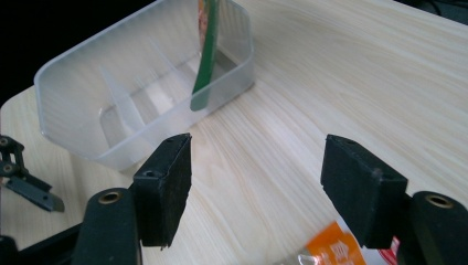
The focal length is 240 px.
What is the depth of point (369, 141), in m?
0.242
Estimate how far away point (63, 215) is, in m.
0.279
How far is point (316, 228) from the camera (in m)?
0.211
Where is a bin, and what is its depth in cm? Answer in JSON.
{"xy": [83, 99], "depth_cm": 33.1}
